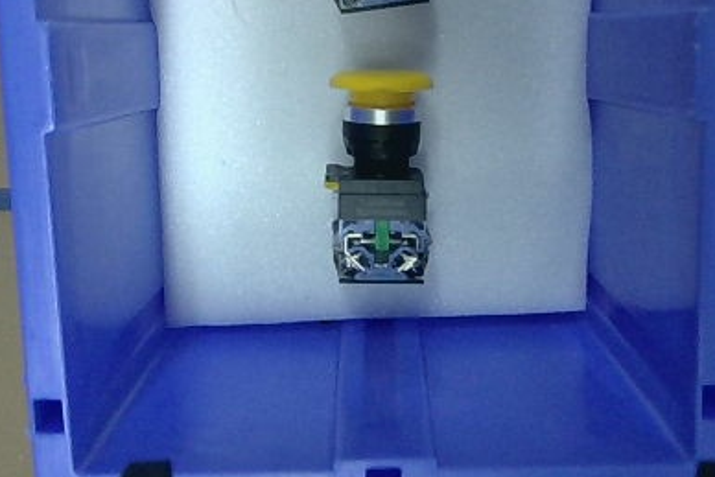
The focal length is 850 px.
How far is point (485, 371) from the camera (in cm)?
30.7
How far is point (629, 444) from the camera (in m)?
0.256
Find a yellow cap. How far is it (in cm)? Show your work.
Pixel: (373, 87)
Edge pixels: (345, 89), (428, 89)
Span in the image = 428 − 345 = 83 px
Physical span ≈ 3.0 cm
Distance from the camera = focal length × physical span / span in the image = 850 × 3.0 / 83 = 30.7 cm
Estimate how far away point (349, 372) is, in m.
0.308
